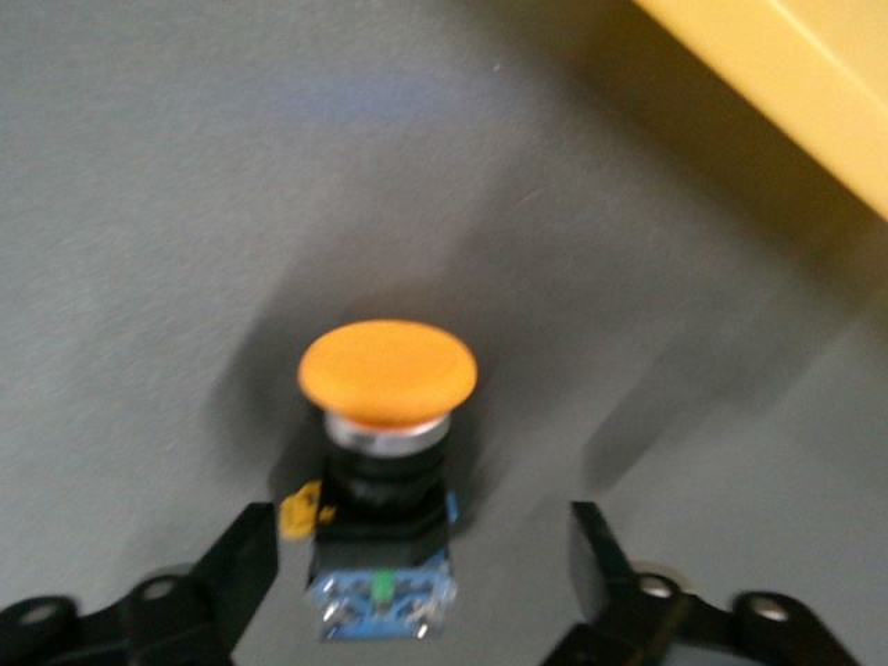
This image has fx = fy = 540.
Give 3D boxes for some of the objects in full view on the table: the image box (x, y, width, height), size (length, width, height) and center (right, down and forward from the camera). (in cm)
orange push button switch: [298, 319, 179, 110], [3.9, 1.5, 3.0], [-1.3, 0.8, 12.7] cm

